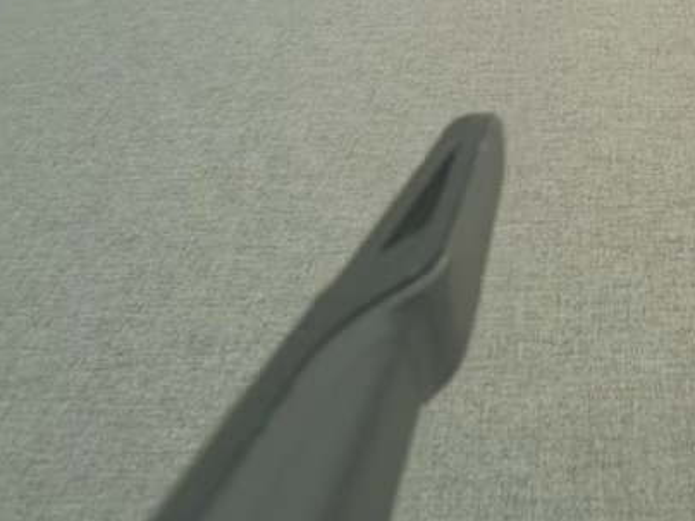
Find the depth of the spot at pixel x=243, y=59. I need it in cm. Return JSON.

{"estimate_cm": 34}

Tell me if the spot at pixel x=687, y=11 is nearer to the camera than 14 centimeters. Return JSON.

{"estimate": false}

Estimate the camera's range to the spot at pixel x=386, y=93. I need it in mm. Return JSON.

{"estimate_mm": 307}

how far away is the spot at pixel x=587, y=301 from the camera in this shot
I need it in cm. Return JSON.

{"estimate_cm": 22}

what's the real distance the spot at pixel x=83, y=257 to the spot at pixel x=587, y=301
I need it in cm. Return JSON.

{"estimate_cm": 15}

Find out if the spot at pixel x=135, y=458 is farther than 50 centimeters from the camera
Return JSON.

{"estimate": false}

